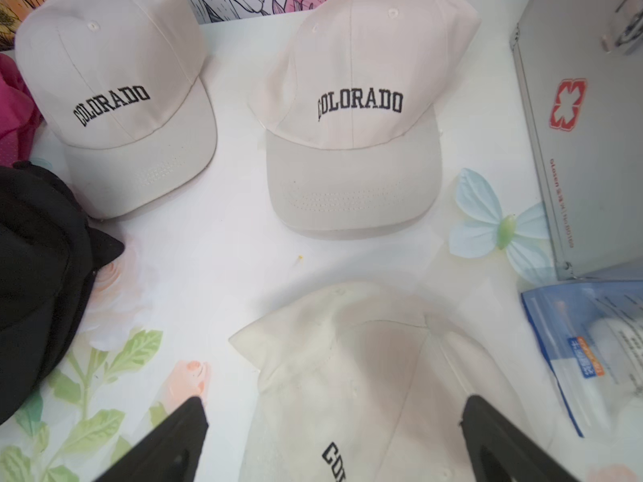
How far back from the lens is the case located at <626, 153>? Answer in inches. Somewhere near 6.2 inches.
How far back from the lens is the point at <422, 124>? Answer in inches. Somewhere near 11.1 inches.
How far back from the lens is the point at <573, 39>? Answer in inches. Somewhere near 7.9 inches.
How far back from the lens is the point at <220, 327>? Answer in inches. Somewhere near 10.1 inches.
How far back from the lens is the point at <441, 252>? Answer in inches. Somewhere near 9.5 inches.
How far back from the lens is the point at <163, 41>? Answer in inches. Somewhere near 11.2 inches.
